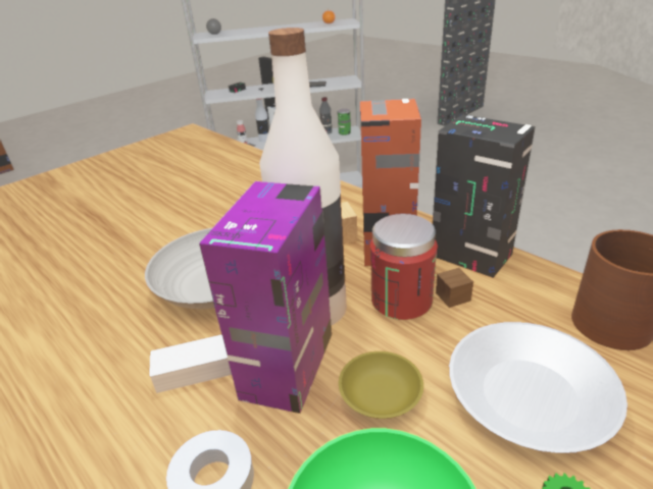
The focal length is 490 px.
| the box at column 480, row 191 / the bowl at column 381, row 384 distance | 24.3 centimeters |
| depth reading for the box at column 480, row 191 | 54.7 centimeters |
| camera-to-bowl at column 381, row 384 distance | 46.4 centimeters |
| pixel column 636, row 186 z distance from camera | 242.7 centimeters |
